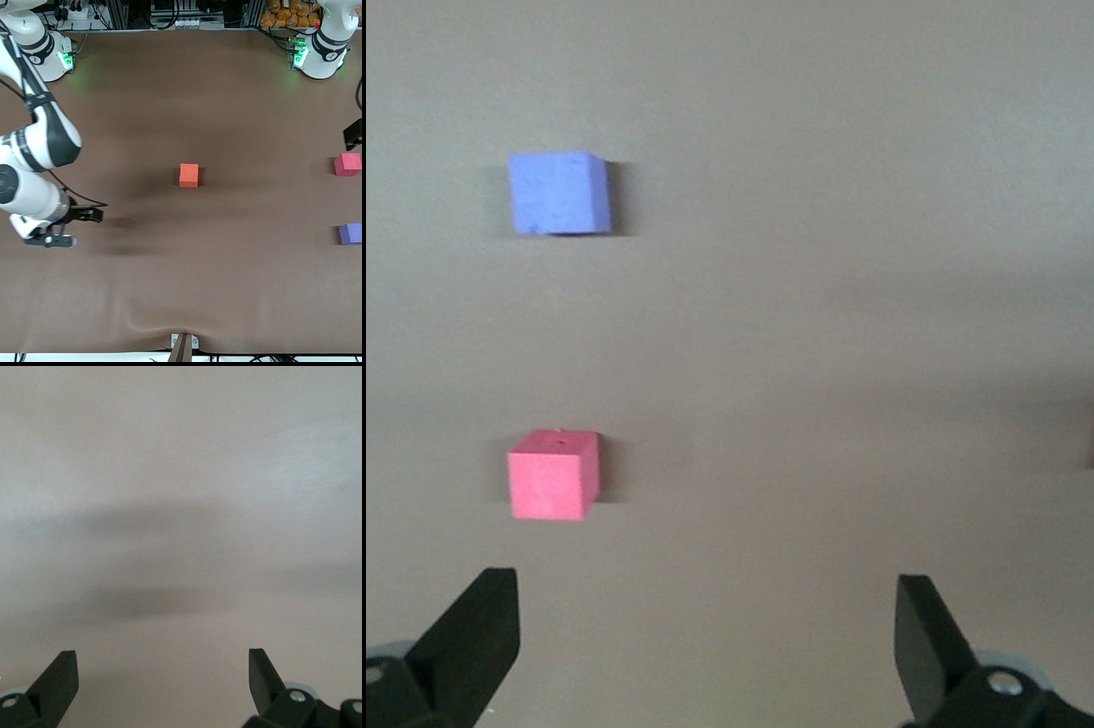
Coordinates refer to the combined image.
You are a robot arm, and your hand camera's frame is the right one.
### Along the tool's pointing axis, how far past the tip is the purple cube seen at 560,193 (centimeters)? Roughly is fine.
Estimated 33 cm.

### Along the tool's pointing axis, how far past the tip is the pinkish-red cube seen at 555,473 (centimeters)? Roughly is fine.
Estimated 36 cm.

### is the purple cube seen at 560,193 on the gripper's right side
no

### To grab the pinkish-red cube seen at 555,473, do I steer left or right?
Left, no doubt.

